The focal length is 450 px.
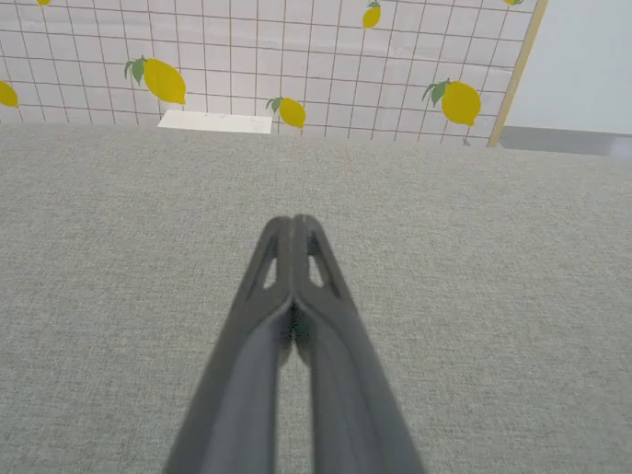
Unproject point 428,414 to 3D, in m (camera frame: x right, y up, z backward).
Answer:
(0.048, -0.077, -0.207)

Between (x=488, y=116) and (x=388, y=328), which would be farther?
(x=488, y=116)

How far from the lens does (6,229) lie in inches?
10.71

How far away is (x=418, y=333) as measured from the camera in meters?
0.240

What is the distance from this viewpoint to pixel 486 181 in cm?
36.8

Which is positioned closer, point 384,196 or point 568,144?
point 384,196

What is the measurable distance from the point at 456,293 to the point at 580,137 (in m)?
1.142

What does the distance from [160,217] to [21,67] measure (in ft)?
2.618

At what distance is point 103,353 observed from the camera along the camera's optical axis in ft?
0.693

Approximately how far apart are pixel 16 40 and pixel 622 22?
1289mm

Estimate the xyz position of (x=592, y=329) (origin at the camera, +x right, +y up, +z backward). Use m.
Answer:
(0.147, -0.048, -0.255)

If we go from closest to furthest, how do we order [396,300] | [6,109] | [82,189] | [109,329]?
[109,329] → [396,300] → [82,189] → [6,109]

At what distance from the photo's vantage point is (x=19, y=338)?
0.213m

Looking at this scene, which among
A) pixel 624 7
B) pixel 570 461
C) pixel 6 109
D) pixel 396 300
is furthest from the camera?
pixel 624 7

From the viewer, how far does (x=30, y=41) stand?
79.9 centimetres

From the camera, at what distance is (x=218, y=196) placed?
319mm

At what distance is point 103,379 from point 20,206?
0.164m

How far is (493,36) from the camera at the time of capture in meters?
0.832

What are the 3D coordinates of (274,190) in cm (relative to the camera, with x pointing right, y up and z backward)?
(-3.1, 3.5, -33.0)

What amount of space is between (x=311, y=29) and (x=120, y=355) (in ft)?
2.467

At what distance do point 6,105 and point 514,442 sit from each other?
1.072 metres

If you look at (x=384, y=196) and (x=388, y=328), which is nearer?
(x=388, y=328)

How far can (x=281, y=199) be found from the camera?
32.0cm
